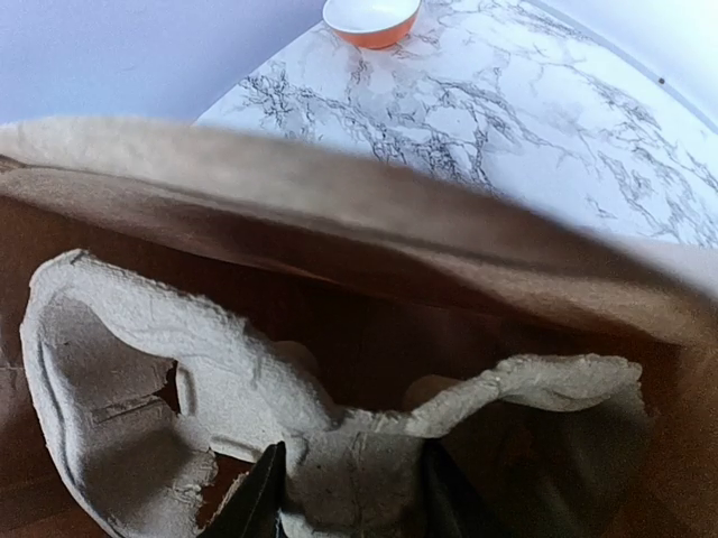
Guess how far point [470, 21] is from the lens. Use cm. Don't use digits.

forty-one centimetres

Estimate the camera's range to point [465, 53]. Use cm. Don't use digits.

forty centimetres

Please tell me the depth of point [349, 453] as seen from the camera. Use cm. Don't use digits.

eight centimetres

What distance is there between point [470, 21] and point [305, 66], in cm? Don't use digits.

twenty-two centimetres

